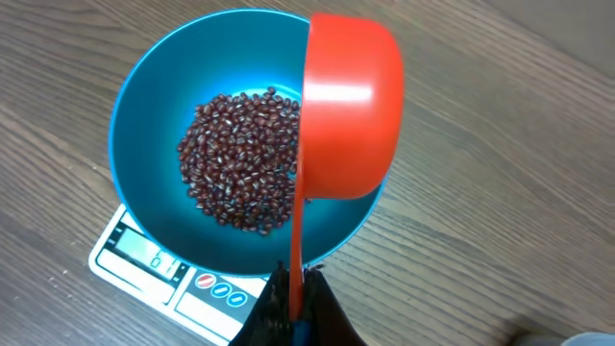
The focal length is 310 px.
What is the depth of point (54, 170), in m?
0.265
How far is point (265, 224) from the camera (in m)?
0.229
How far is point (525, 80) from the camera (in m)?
0.330
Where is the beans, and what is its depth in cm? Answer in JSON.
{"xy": [244, 159], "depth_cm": 22.9}
